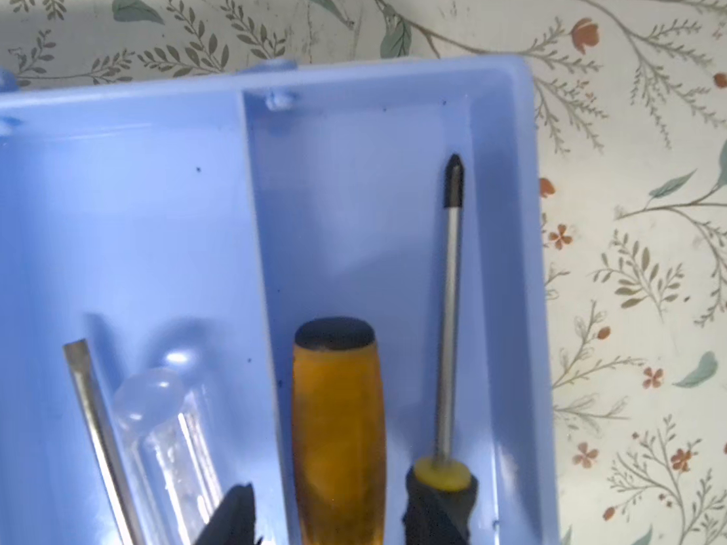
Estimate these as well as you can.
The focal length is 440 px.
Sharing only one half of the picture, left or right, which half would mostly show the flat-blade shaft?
left

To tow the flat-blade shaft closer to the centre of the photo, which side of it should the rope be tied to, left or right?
right

